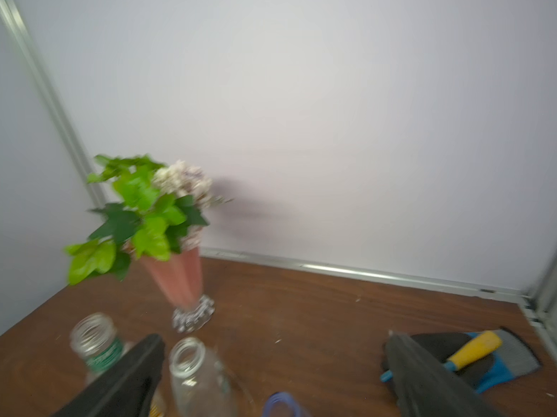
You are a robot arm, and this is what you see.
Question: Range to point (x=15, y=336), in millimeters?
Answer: 531

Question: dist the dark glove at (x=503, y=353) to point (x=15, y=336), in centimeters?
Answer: 100.9

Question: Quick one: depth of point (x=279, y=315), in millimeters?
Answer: 534

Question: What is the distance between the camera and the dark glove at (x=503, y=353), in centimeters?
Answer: 41.5

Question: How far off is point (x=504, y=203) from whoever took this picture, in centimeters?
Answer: 42.7

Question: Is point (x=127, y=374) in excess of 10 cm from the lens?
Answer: No.

